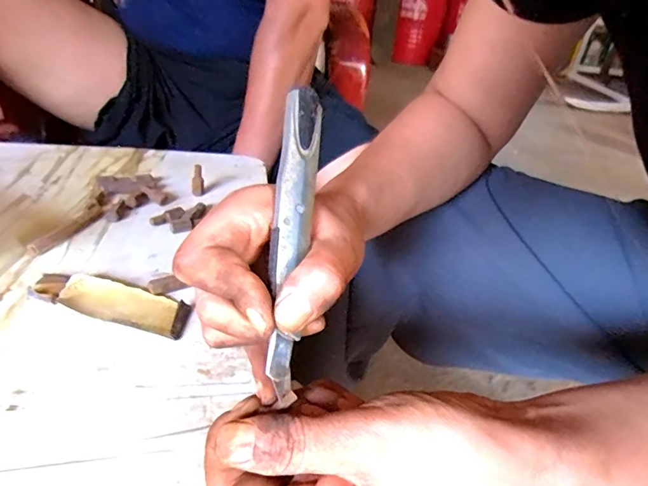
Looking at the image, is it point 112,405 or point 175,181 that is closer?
point 112,405

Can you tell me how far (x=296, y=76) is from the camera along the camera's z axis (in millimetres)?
680

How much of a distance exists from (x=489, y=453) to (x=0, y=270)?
0.322 metres

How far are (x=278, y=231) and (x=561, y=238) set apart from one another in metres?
0.326

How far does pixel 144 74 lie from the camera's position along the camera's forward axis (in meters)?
0.742

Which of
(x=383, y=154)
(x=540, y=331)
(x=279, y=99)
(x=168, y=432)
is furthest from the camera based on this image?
(x=279, y=99)

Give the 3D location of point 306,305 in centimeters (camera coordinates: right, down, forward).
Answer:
(-0.7, 2.5, 18.3)

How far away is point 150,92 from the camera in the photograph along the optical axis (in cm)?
74.8

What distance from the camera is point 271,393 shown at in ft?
0.621

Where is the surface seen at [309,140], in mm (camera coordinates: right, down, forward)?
(-7, -50, 221)

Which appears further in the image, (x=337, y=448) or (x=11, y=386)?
(x=11, y=386)

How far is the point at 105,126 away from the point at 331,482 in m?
0.738

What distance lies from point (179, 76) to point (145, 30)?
0.289 ft

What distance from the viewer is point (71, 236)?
347 millimetres

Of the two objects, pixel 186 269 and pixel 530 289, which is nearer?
pixel 186 269

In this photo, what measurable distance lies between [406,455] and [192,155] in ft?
1.421

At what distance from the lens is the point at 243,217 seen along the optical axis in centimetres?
19.3

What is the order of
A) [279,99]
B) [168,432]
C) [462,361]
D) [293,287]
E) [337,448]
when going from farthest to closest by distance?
[279,99] → [462,361] → [168,432] → [293,287] → [337,448]

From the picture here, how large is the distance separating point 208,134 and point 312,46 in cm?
23.1

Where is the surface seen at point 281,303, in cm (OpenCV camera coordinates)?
(-1.7, 2.5, 18.3)

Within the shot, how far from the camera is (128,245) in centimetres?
35.3

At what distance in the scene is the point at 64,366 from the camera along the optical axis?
0.810ft

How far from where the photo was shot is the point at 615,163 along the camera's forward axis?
1.793 metres
